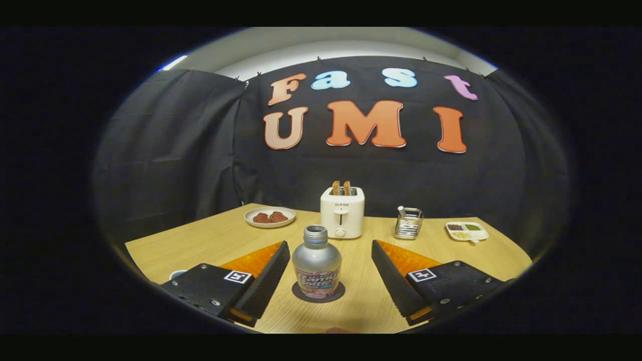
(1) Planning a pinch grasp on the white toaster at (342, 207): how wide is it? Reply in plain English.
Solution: My estimate is 5.2 inches.
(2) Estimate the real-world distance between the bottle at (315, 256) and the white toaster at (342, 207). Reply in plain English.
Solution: Straight line: 11.1 inches.
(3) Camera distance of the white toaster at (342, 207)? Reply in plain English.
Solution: Looks like 18.7 inches.
